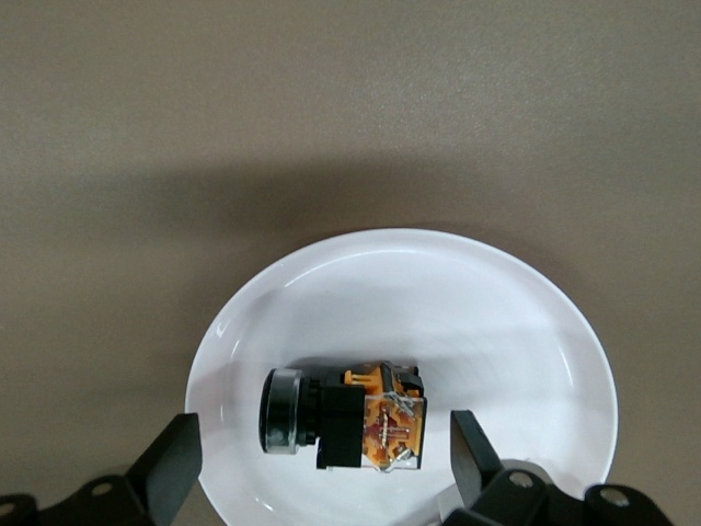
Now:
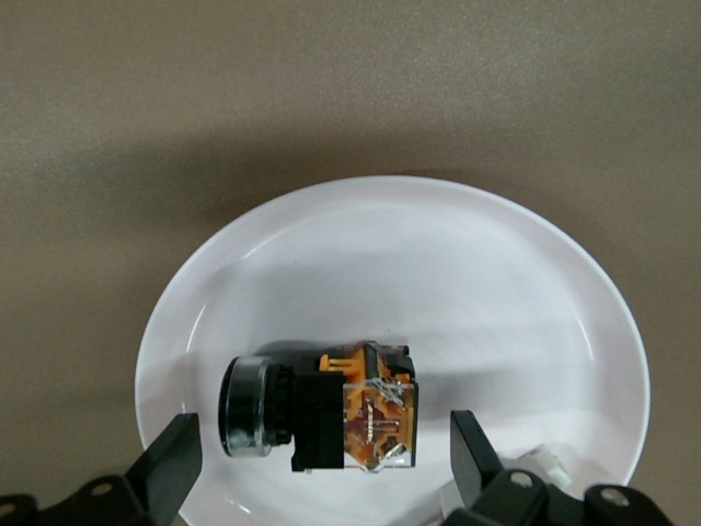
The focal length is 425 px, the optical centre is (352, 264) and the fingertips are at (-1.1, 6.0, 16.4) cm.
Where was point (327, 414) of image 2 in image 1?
[350, 419]
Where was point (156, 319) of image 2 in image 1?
[210, 334]
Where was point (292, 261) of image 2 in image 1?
[325, 291]
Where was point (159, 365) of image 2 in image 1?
[207, 373]
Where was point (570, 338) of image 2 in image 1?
[553, 367]
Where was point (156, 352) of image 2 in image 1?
[205, 362]
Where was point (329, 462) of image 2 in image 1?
[348, 461]
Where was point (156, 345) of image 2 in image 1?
[206, 357]
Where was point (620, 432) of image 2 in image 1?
[594, 449]
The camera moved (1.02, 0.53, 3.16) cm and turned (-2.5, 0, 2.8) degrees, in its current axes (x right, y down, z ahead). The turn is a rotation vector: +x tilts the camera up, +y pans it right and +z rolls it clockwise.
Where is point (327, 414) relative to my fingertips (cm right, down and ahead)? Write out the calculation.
In image 1: (350, 419)
Lens distortion: small
With the camera's turn undone = (350, 419) rotated by (2.5, 0, -2.8) degrees = (357, 398)
Disparity in x = 357 - 327 = 30 px
Pixels from centre = 357 - 352 = 5 px
Depth = (focal length * move right - pixels from centre * move ahead) / disparity = (425 * 1.02 - 5 * 3.16) / 30 = (433.5 - 15.8) / 30 = 417.7 / 30 = 13.9 cm
Right of the camera = (x - centre x) * depth / focal length = (327 - 352) * 13.9 / 425 = -0.8 cm
Down from the camera = (y - centre y) * depth / focal length = (414 - 264) * 13.9 / 425 = 4.9 cm
From the fingertips = (right, down, depth) - fingertips = (-0.8, 4.9, 13.9) - (-1.1, 6.0, 16.4) = (0.3, -1.1, -2.5) cm
Would closing now pinch that exact spot? maybe
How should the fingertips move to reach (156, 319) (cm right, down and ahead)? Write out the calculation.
In image 1: (210, 334)
Lens distortion: small
With the camera's turn undone = (210, 334) rotated by (2.5, 0, -2.8) degrees = (214, 322)
Disparity in x = 214 - 156 = 58 px
Pixels from centre = 214 - 352 = -138 px
Depth = (focal length * move right - pixels from centre * move ahead) / disparity = (425 * 1.02 - (-138) * 3.16) / 58 = (433.5 - (-436.08)) / 58 = 869.58 / 58 = 15.0 cm
Right of the camera = (x - centre x) * depth / focal length = (156 - 352) * 15.0 / 425 = -6.9 cm
Down from the camera = (y - centre y) * depth / focal length = (319 - 264) * 15.0 / 425 = 1.9 cm
From the fingertips = (right, down, depth) - fingertips = (-6.9, 1.9, 15.0) - (-1.1, 6.0, 16.4) = (-5.8, -4.1, -1.4) cm
Would closing now pinch that exact spot? no
